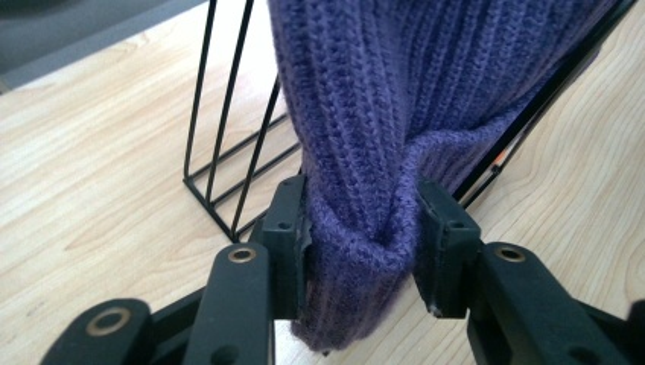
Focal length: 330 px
For this image, determine the depth of the spot at pixel (28, 58). In mm, please.
1164 mm
For this image, determine the depth of the spot at pixel (431, 23). In mm, please.
79 mm
For this image, determine the depth of the spot at pixel (204, 161). In mm, please.
262 mm
For this image, determine the depth of the spot at pixel (521, 269). In mm, please.
64 mm
For this image, determine the depth of the spot at pixel (496, 222). In mm, please.
239 mm
For this image, determine the depth of the spot at pixel (266, 88). In mm, please.
304 mm
